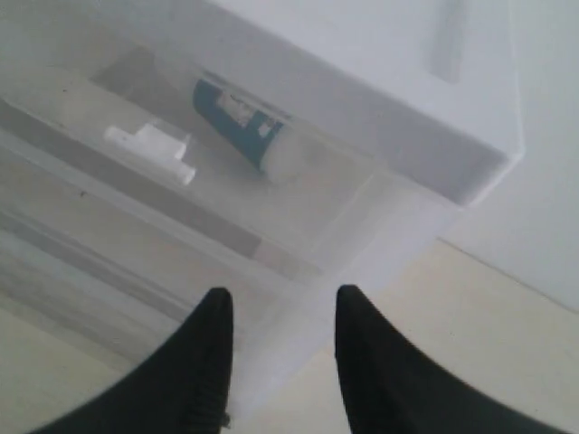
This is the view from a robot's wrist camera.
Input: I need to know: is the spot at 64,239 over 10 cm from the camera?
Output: Yes
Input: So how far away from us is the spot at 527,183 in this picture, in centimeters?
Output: Maybe 37.4 cm.
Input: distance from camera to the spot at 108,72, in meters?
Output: It's roughly 0.161 m from the lens.
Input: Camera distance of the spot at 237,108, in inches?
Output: It's 6.3 in away.
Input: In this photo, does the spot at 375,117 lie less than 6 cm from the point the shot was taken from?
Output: No
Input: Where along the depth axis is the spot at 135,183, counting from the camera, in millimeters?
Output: 170 mm, roughly.
